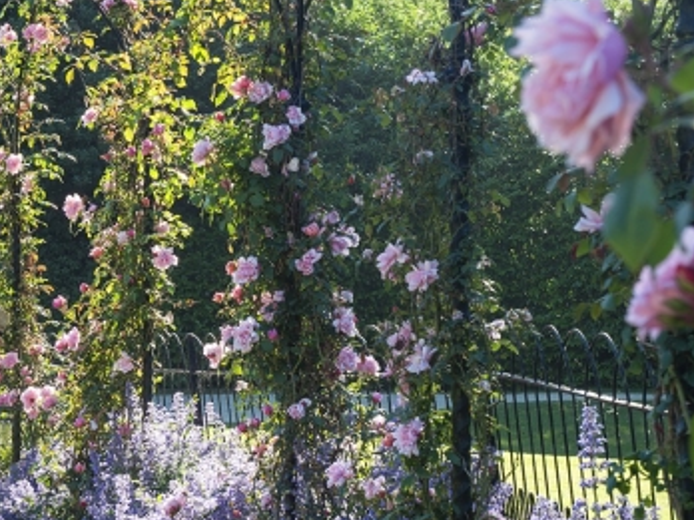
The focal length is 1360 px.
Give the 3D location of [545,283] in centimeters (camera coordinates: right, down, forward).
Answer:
(207, 25, 1451)

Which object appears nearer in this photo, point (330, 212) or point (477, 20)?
point (477, 20)

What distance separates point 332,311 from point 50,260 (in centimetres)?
1384

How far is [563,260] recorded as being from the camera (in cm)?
1470

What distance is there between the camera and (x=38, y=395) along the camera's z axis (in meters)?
7.13

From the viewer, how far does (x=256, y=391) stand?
5.51 meters

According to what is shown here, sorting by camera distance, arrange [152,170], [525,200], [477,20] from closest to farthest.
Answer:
[477,20], [152,170], [525,200]

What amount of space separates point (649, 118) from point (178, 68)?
5.59 metres

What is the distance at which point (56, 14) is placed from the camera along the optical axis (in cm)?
744

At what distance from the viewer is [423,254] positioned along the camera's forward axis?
484cm

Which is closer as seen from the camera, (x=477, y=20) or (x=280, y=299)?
(x=477, y=20)

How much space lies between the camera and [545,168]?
14.3m

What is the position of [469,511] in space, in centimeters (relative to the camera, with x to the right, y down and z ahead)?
(42, 87, 474)

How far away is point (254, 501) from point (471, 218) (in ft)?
5.02

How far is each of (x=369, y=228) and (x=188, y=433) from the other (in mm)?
2592

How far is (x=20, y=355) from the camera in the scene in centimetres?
766

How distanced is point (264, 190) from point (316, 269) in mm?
374

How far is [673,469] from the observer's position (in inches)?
112

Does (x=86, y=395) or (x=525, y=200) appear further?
(x=525, y=200)

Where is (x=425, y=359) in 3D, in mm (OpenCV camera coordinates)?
(267, 342, 4684)

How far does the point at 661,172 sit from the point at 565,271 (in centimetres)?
1182

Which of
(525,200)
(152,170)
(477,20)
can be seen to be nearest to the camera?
(477,20)

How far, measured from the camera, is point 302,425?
17.4 feet
